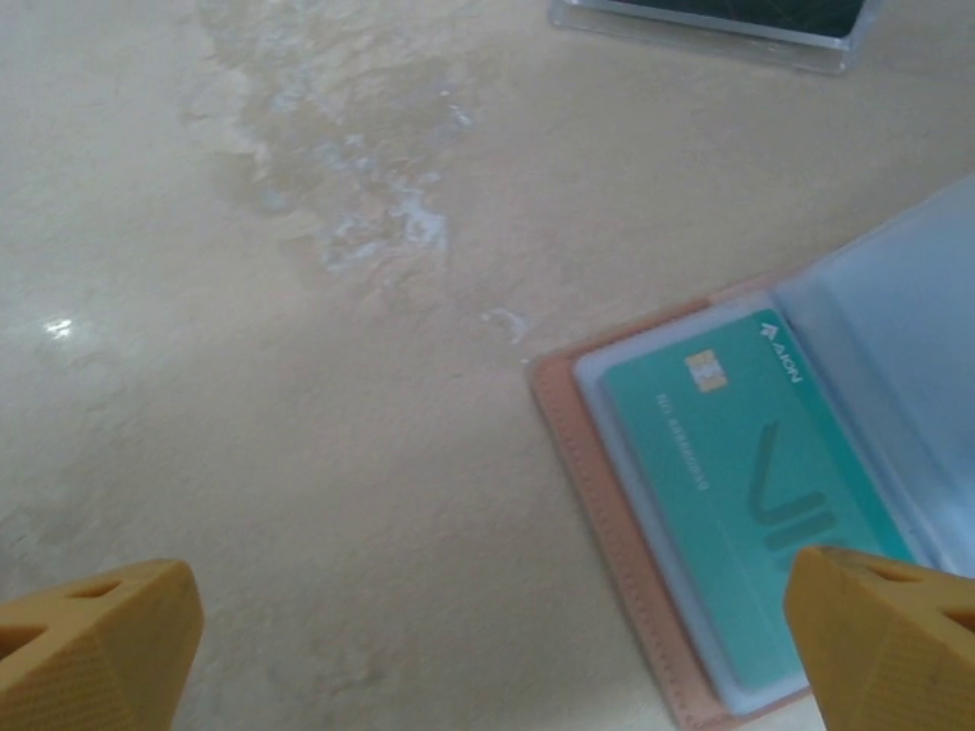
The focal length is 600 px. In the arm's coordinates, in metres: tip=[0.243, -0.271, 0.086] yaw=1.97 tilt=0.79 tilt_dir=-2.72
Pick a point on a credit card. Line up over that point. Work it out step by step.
Credit card: at (747, 503)
Spot straight below the gripper: (489, 575)
Offset right in the image ≈ 0.067 m
Offset up in the image ≈ 0.018 m
Image right, in the arm's axes = (cos(yaw), sin(yaw)) = (cos(1.97), sin(1.97)) = (-0.389, 0.921)
Image up, in the arm's axes = (-sin(yaw), cos(yaw)) = (-0.921, -0.389)
Move = offset right × image right + offset up × image up = 0.067 × (-0.389, 0.921) + 0.018 × (-0.921, -0.389) = (-0.043, 0.055) m
Target = tip + move = (0.243, -0.271) + (-0.043, 0.055) = (0.200, -0.216) m
Distance to move = √((-0.043)² + 0.055²) = 0.070 m
Already lined up (within 0.02 m)? 0.070 ≥ 0.02, so no
